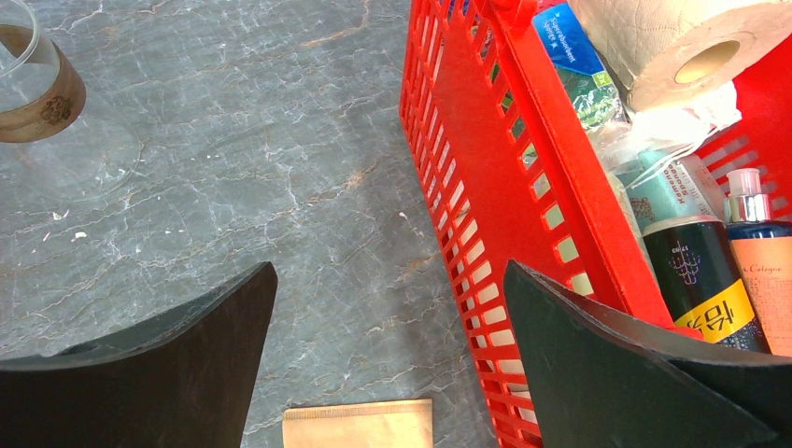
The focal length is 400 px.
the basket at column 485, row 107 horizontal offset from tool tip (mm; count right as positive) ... 51
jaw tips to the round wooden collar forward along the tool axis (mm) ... 133
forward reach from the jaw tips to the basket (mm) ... 103
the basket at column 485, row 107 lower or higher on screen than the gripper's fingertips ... higher
